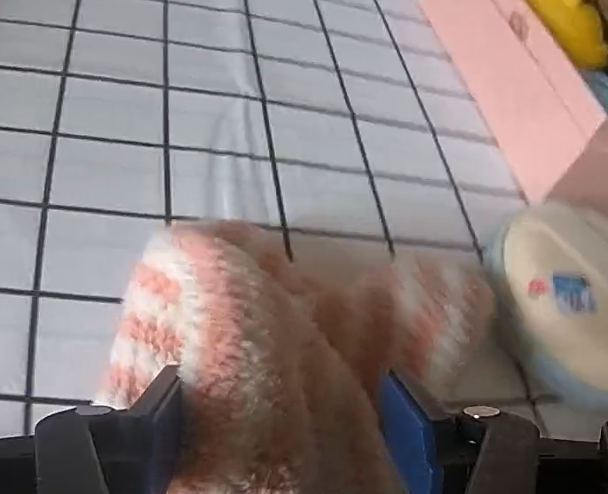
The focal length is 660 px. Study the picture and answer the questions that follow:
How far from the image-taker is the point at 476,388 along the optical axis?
250mm

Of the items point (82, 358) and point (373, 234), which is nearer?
point (82, 358)

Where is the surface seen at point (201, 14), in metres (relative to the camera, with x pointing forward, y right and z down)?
(0.339, -0.054, -0.124)

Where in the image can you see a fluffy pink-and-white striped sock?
(248, 312)

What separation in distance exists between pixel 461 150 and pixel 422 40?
101mm

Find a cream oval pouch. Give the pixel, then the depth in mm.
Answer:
(585, 312), 251 mm

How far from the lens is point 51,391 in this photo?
191 mm

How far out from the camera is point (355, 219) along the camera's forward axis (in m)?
0.28

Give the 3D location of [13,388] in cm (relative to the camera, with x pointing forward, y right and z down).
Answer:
(18.6, -8.8, 4.4)

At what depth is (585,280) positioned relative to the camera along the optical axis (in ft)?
0.85

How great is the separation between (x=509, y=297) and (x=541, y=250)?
0.03m

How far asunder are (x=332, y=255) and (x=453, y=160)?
10.5cm

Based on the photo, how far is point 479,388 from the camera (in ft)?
0.82

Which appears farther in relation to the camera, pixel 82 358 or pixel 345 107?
pixel 345 107

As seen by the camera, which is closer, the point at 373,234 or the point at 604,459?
the point at 604,459

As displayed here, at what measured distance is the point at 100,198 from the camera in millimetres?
244

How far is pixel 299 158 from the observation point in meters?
0.29

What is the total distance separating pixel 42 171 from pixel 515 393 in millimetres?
206

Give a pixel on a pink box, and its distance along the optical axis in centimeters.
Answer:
[593, 106], 29.1 centimeters

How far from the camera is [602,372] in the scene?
0.24 m
